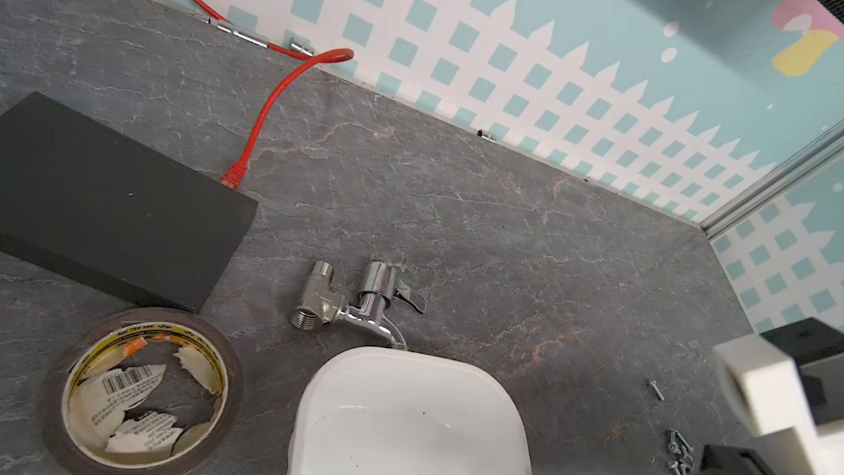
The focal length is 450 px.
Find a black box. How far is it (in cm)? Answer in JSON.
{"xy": [47, 188], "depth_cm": 28.2}
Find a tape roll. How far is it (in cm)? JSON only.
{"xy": [154, 324], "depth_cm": 27.9}
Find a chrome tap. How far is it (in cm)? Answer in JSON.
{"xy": [323, 308], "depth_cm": 34.1}
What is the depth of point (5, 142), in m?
0.28
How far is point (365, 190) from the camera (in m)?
0.46
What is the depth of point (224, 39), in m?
0.47
